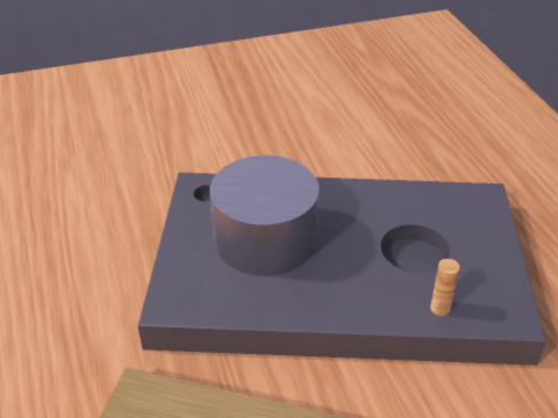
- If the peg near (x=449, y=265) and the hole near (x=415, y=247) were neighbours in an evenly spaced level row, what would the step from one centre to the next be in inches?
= 1.2
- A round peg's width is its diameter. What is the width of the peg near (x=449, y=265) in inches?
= 0.3
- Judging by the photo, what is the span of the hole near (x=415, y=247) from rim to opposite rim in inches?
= 1.1
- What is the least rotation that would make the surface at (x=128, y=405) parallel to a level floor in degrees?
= 0
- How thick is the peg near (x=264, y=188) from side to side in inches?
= 1.6
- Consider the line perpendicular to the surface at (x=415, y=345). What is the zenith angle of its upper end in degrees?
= 90
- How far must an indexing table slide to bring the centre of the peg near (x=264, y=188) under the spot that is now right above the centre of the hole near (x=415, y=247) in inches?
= 2.3
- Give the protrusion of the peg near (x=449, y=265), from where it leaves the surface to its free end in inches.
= 0.9
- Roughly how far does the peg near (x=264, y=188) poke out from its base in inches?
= 1.0
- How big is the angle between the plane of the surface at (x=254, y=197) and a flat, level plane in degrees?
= 0
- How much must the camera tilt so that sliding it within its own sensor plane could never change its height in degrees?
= 49
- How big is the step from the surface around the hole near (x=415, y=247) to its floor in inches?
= 0.3
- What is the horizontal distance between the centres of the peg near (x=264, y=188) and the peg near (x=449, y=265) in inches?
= 2.9
